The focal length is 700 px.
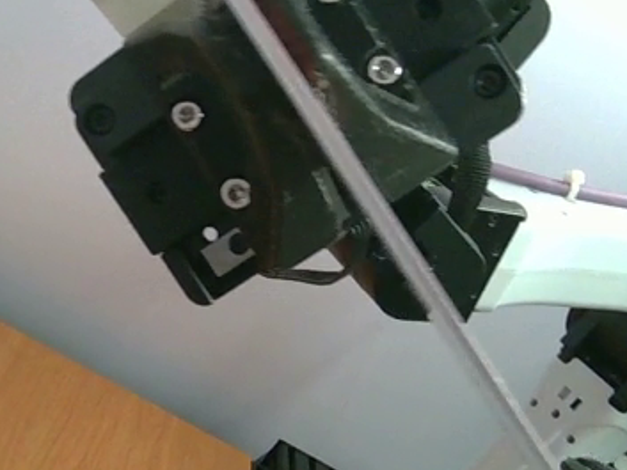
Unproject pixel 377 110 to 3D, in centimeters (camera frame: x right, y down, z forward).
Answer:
(1.0, -2.1, 11.8)

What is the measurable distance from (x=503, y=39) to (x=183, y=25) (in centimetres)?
17.0

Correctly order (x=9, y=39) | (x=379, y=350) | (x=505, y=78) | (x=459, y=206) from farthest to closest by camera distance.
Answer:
(x=379, y=350)
(x=9, y=39)
(x=459, y=206)
(x=505, y=78)

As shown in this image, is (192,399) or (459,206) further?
(192,399)

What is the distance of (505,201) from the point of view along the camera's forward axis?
318 mm

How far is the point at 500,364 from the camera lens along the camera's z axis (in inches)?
33.55

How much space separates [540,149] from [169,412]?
489 mm

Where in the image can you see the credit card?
(366, 213)

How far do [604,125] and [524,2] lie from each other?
53.9cm

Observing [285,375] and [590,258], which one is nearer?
[590,258]

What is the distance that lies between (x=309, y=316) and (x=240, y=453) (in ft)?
0.575

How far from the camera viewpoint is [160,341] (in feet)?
2.637

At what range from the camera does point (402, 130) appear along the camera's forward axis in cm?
13.1

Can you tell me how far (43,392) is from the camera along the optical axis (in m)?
0.667

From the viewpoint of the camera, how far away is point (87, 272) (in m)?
0.771

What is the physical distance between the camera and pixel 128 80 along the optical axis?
6.59 inches

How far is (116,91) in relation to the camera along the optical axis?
16.8cm

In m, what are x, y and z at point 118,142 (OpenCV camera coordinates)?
(-0.049, -0.023, 0.170)
